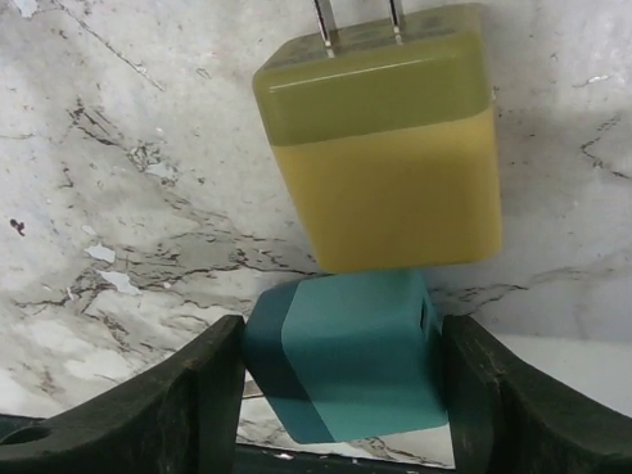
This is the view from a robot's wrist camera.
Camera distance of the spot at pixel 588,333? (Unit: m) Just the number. 0.142
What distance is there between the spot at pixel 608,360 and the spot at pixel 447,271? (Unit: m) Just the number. 0.053
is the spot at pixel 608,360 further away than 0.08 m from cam Yep.
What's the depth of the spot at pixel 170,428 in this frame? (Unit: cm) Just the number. 9.5
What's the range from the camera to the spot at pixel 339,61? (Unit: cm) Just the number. 9.5
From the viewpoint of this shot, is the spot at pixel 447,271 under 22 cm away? Yep.
